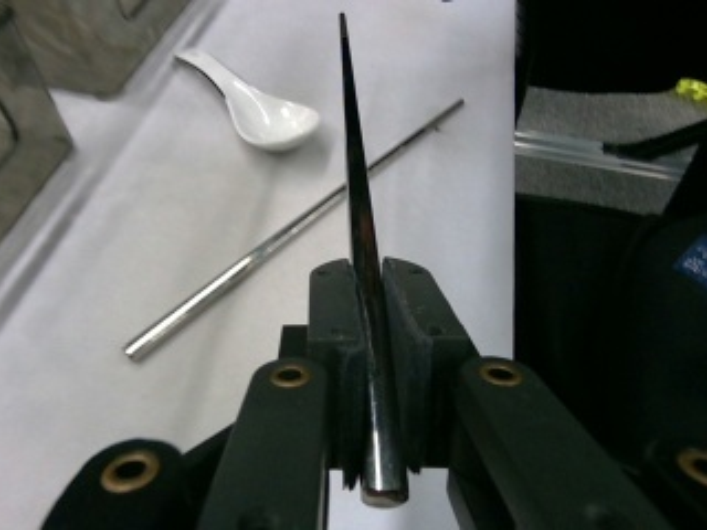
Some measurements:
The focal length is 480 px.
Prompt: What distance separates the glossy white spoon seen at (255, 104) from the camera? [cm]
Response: About 27.5 cm.

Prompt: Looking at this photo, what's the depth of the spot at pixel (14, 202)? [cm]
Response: Looks like 21.9 cm.

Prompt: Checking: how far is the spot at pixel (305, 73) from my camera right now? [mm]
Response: Somewhere near 311 mm.

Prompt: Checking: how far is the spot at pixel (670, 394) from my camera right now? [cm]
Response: Around 23.1 cm.

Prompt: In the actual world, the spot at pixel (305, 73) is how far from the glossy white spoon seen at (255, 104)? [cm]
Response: About 5.4 cm apart.

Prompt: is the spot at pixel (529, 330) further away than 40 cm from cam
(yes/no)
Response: No.

